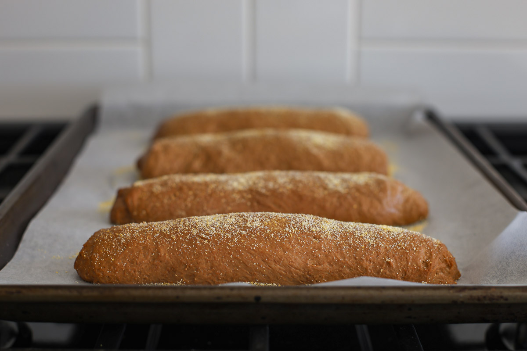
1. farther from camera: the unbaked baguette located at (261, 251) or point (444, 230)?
Point (444, 230) is more distant.
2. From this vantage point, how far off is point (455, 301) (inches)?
Around 15.4 inches.
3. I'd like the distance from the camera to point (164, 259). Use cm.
It's about 45.0 centimeters away.
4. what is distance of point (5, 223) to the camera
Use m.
The depth is 0.481 meters.
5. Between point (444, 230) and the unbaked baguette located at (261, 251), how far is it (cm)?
Roughly 14.5 centimeters in a straight line.
